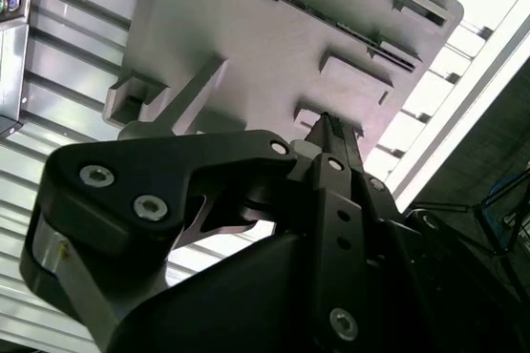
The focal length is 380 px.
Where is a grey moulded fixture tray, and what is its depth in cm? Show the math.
Pixel: (319, 26)
Opposite edges: (135, 13), (434, 56)
Span in the image = sqrt((434 - 135)^2 + (56 - 13)^2) = 302 px
True span: about 22.7 cm
Distance = focal length * true span / span in the image = 380 * 22.7 / 302 = 28.6 cm
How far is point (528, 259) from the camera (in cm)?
110.9
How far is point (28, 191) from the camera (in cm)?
37.8
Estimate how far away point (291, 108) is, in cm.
31.3
